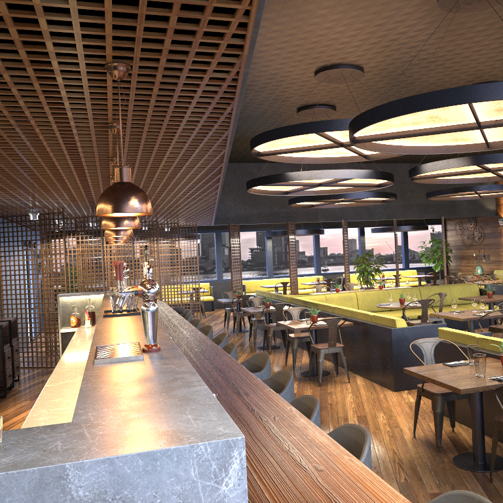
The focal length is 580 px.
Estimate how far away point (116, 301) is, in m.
4.460
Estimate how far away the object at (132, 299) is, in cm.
453.6
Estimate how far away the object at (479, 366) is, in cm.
460.4
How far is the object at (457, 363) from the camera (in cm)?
515.7
